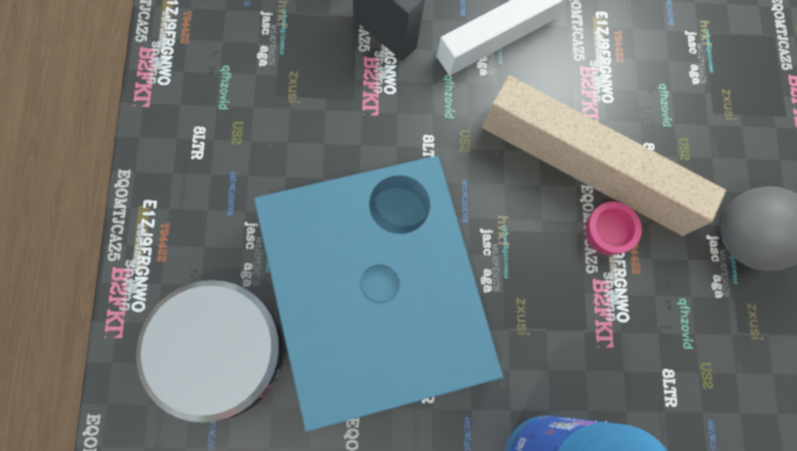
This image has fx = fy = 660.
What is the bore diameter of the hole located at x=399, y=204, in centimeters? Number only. 4.0
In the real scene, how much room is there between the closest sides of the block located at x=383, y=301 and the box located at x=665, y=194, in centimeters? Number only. 5.1
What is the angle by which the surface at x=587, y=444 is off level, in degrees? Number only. 66
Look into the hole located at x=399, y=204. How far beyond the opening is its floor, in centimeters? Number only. 2.8
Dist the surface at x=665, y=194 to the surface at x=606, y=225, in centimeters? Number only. 4.8
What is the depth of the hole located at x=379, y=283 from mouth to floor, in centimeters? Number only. 0.5
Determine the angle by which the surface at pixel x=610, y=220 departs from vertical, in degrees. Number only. 90
